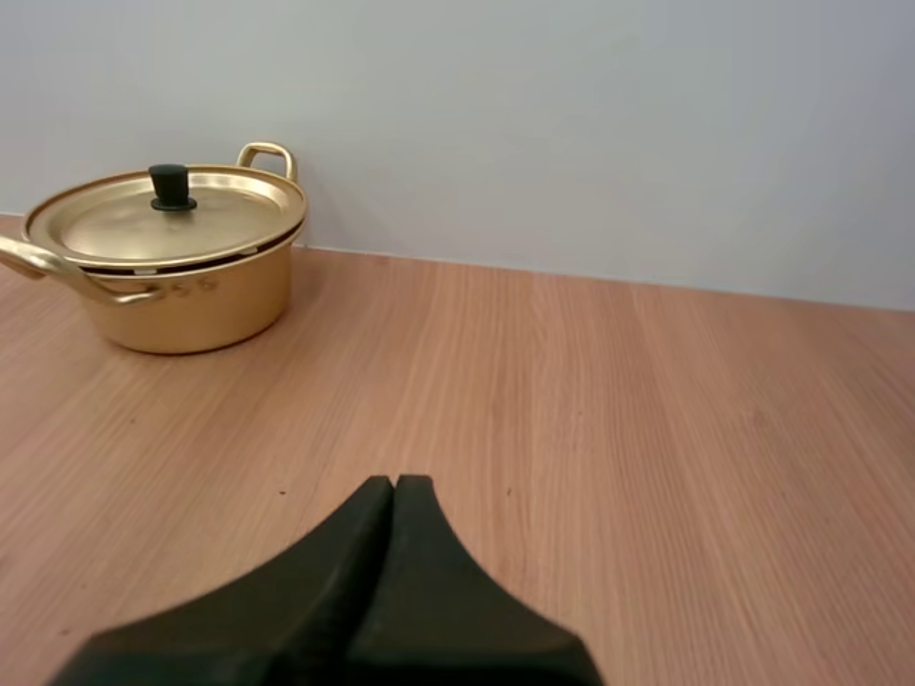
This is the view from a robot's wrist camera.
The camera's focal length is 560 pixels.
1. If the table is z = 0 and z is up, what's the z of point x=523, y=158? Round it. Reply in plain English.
Its height is 4 inches.
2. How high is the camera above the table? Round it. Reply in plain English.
It's 9 inches up.
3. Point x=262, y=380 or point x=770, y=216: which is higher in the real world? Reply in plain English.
Point x=770, y=216 is higher.
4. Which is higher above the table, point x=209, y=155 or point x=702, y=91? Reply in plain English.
It's point x=702, y=91.
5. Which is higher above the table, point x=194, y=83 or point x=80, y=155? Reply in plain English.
It's point x=194, y=83.
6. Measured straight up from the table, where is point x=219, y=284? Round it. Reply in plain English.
It's 2 inches up.
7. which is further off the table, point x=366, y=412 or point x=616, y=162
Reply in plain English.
It's point x=616, y=162.
